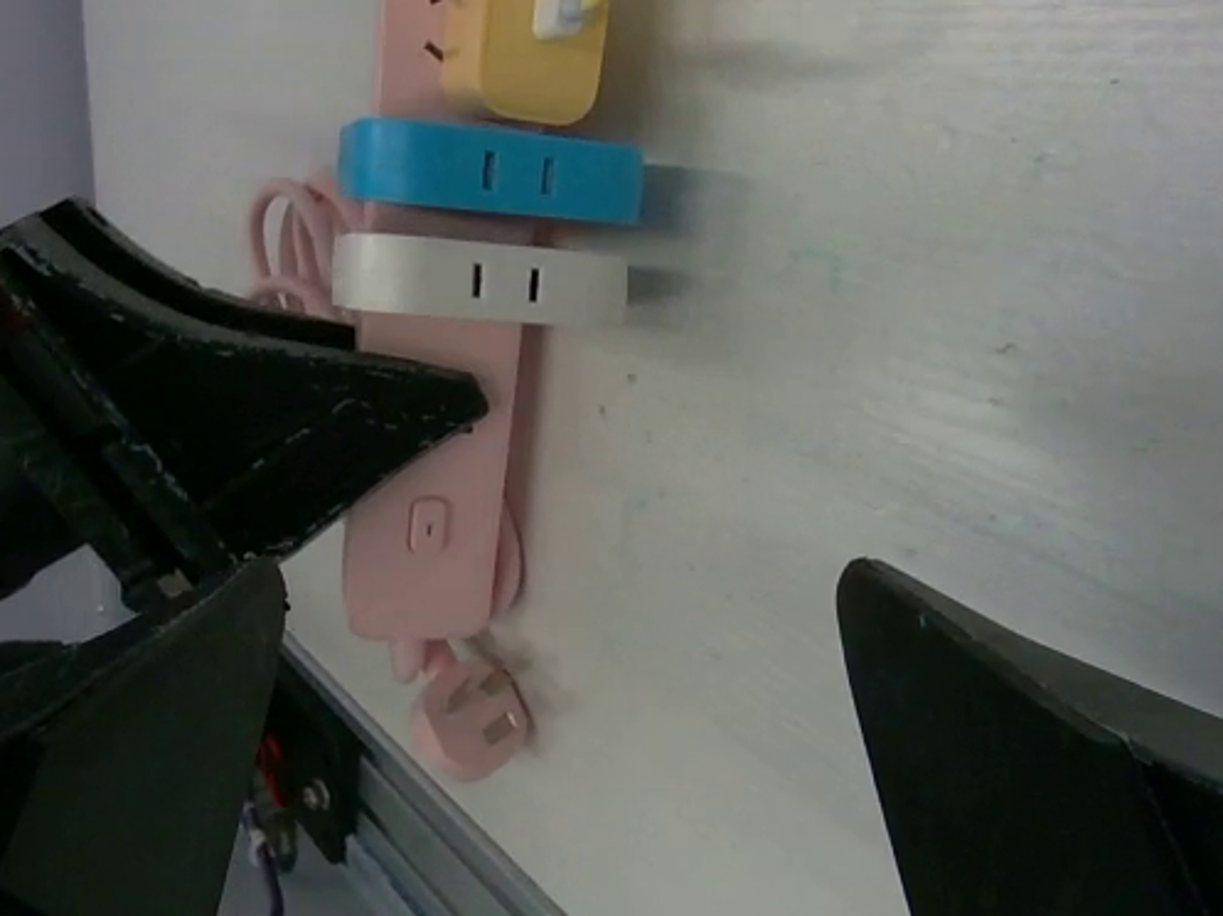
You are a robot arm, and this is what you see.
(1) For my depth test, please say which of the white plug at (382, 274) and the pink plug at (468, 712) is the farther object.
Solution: pink plug
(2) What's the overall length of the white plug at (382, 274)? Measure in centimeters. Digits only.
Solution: 6.6
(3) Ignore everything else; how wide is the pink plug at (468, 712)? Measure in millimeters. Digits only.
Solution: 36
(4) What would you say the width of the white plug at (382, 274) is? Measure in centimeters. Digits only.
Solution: 1.6
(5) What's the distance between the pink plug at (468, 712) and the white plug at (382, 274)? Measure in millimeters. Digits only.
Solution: 159
